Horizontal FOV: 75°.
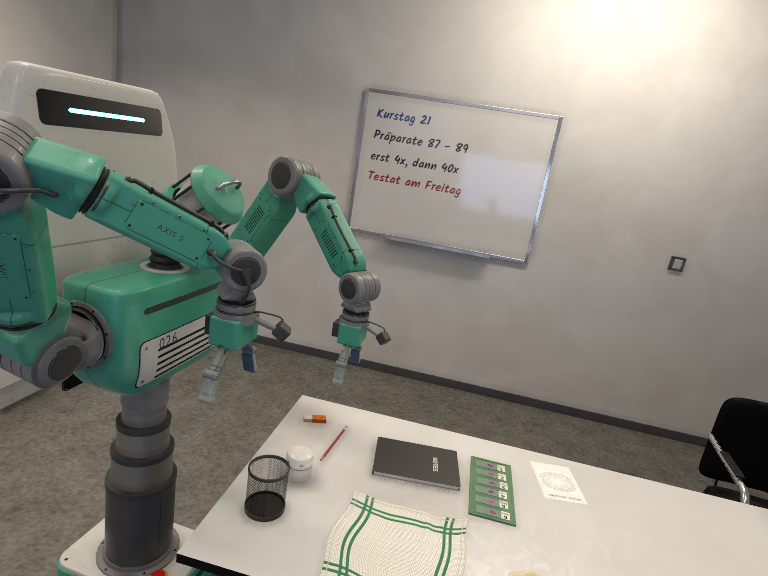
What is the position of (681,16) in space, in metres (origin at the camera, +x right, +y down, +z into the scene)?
(1.618, -1.476, 2.716)

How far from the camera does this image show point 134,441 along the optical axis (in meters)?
1.157

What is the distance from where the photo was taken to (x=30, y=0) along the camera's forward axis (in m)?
2.703

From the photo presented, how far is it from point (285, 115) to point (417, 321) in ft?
5.300

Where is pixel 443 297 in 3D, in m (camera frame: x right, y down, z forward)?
(0.397, 0.063, 3.333)

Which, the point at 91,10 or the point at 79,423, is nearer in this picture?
the point at 79,423

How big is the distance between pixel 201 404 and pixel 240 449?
474mm

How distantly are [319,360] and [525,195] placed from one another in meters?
1.781

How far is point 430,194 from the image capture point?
3181mm

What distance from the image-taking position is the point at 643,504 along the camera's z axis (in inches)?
48.64

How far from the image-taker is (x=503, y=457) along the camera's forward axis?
1.338 meters

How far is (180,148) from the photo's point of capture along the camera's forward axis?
3.445 m

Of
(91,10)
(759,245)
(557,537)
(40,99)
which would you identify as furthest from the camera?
(91,10)

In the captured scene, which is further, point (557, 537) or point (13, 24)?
point (13, 24)

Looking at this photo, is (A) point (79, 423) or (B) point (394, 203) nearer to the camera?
(A) point (79, 423)

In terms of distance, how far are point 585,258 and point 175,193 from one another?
264.5cm

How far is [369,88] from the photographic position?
310.1cm

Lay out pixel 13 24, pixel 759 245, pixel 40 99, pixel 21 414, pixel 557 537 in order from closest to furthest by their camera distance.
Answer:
pixel 40 99, pixel 557 537, pixel 21 414, pixel 13 24, pixel 759 245

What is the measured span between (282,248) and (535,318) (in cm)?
177.0

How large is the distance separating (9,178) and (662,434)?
11.986 feet

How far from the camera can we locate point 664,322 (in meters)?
3.101

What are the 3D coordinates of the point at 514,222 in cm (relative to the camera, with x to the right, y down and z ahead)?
(81.6, -40.9, 312.2)

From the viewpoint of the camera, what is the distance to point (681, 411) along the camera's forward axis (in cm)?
320.7
